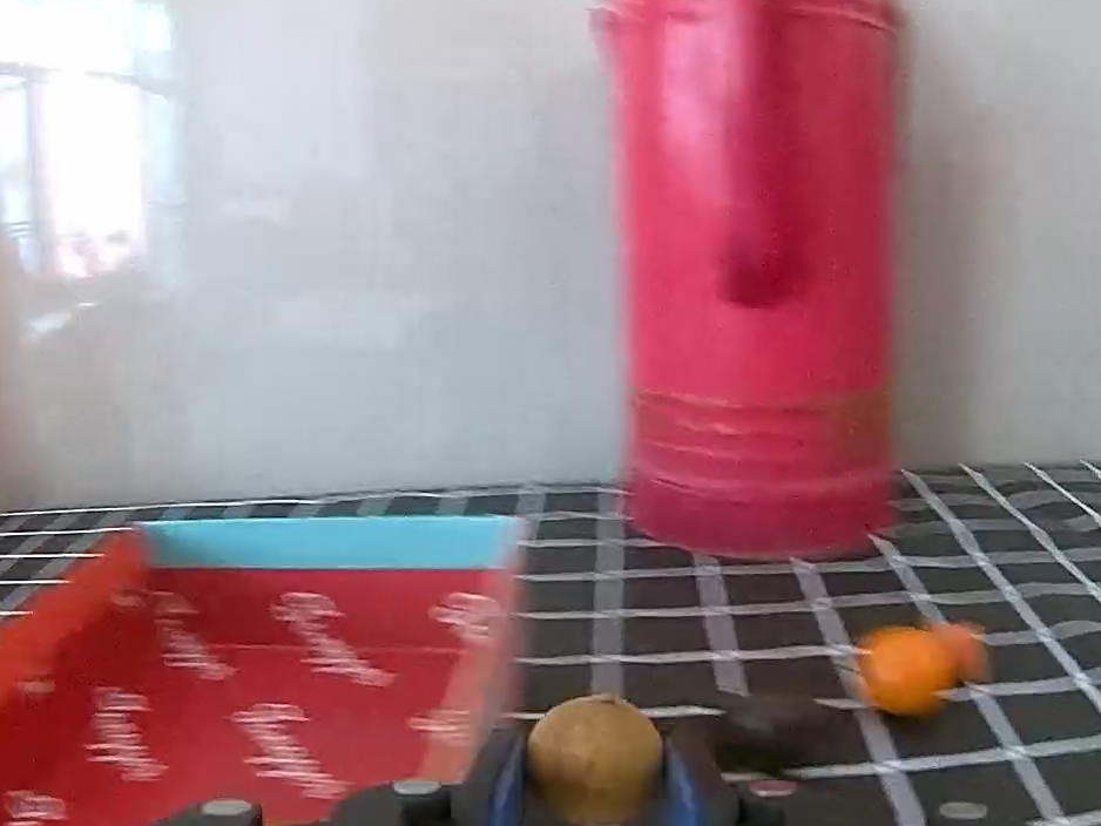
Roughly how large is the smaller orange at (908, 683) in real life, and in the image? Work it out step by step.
True size ≈ 3.0 cm
Endpoints: (908, 627), (908, 715)
Size in pixels = 715 − 627 = 88 px
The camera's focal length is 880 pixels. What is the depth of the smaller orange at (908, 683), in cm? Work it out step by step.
Depth = focal length × true size ÷ size in pixels = 880 × 3.0 ÷ 88 = 30.0 cm
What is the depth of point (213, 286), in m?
0.52
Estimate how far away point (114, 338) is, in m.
0.53
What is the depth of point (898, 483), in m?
0.51
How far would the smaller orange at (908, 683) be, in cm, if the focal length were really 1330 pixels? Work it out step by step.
Depth = focal length × true size ÷ size in pixels = 1330 × 3.0 ÷ 88 = 45.3 cm
